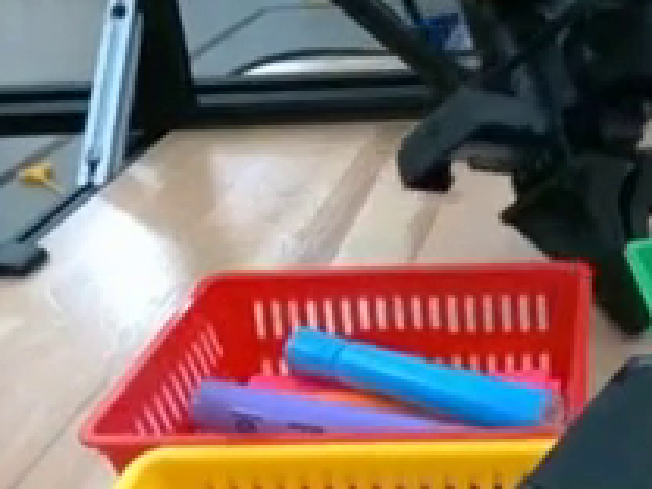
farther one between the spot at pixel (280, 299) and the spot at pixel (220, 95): the spot at pixel (220, 95)
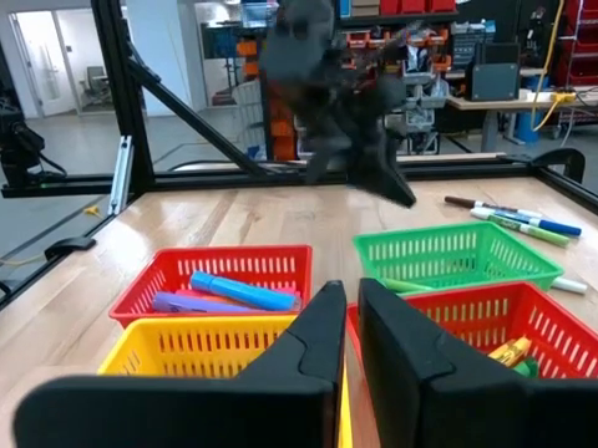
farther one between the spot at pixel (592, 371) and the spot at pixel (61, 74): the spot at pixel (61, 74)
